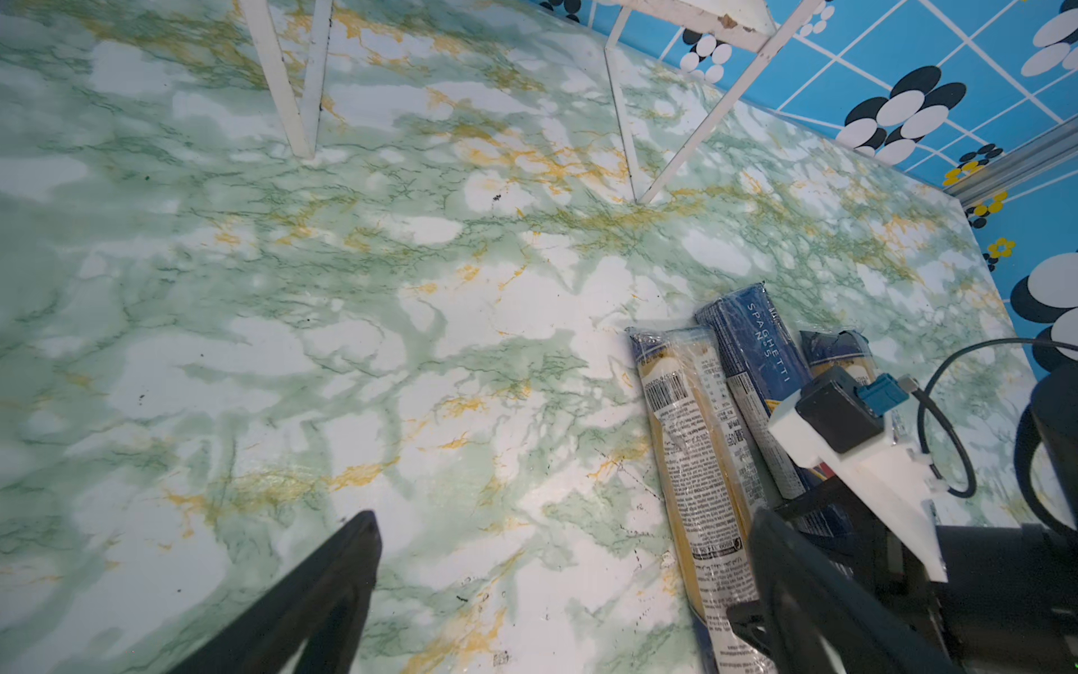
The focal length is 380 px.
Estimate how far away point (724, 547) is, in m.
0.248
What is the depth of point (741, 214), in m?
0.427
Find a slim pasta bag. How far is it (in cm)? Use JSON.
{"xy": [713, 492], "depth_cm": 25.8}
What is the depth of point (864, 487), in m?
0.191
